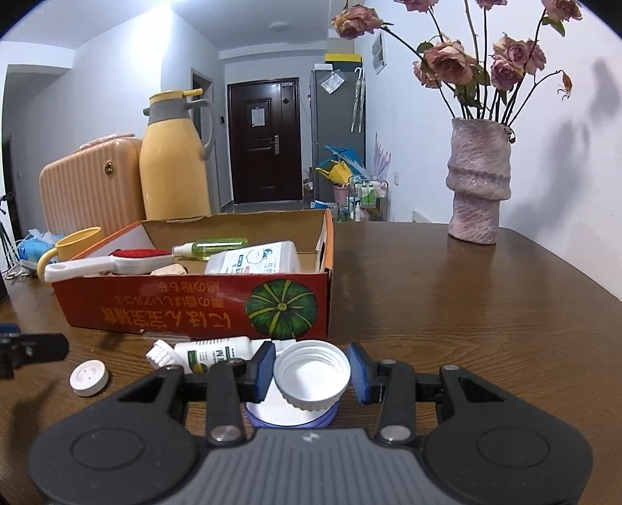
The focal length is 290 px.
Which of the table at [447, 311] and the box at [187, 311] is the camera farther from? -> The table
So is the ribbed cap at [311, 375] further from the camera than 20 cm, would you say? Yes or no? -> No
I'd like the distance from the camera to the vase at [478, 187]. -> Approximately 44.3 cm
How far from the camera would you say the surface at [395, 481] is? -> Approximately 4.1 cm
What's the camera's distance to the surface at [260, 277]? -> Approximately 22.1 cm
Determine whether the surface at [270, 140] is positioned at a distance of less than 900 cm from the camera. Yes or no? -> Yes
